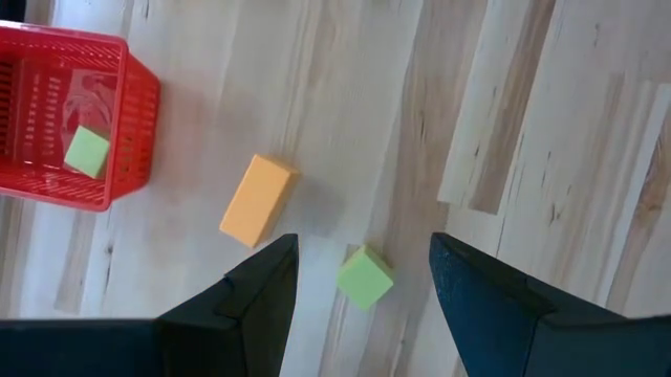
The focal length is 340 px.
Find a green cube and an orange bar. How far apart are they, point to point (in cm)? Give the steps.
Green cube: pixel (86, 152), depth ≈ 24.7 cm
Orange bar: pixel (257, 199), depth ≈ 23.7 cm
Offset in the image plane ≈ 13.3 cm
Depth offset = 24.7 − 23.7 = 1.0 cm
Distance = √(offset in the image plane² + depth offset²) = √(13.3² + 1.0²) = 13.3 cm
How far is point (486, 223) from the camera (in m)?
0.247
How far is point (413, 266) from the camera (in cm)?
25.6
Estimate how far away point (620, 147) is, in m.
0.233
